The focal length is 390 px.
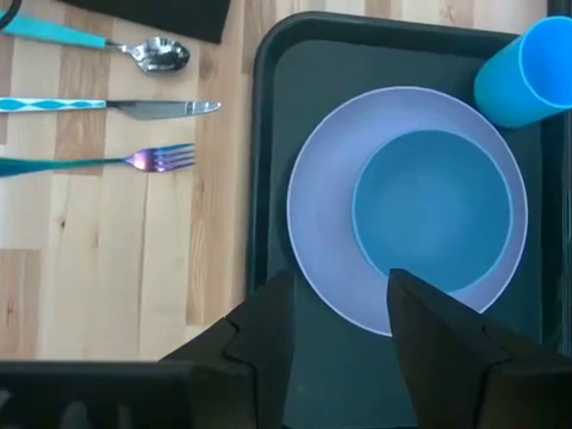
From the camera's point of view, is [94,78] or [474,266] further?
[94,78]

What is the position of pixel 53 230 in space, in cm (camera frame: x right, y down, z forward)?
(-22.4, 1.6, 38.3)

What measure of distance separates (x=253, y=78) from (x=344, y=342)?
0.29m

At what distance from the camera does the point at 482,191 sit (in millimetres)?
362

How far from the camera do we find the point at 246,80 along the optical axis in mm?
409

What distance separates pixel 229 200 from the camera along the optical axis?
1.312ft

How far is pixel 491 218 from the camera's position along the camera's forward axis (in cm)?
35.6

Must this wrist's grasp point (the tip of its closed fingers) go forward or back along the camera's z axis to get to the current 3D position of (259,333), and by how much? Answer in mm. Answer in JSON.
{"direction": "back", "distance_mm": 40}

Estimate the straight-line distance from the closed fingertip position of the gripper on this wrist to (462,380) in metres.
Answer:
0.05

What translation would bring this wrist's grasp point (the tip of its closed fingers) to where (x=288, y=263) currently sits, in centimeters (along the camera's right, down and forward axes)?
(-1.3, 3.1, 29.0)

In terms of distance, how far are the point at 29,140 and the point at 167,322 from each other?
0.729 feet

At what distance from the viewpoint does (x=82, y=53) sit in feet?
1.30

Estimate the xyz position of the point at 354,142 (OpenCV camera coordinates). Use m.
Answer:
(0.071, -0.075, 0.399)

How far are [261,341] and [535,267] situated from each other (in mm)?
460

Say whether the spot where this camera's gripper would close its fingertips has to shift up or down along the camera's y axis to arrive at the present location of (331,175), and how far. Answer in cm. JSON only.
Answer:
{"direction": "up", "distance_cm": 5.9}

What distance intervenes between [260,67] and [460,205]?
246 millimetres

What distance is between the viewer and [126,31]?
400mm

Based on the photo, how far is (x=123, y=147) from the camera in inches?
15.49

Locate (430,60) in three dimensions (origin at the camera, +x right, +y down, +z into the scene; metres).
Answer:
(0.162, -0.173, 0.425)

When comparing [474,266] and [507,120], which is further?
[507,120]

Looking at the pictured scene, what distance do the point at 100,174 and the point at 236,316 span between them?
0.36 m

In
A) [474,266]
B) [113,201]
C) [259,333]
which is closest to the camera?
[259,333]

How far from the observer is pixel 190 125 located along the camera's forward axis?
401 millimetres

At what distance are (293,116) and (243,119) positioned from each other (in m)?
0.05

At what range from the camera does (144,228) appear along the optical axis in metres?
0.39

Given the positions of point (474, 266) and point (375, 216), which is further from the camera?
point (375, 216)

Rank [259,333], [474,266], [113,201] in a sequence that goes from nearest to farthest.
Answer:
[259,333], [474,266], [113,201]
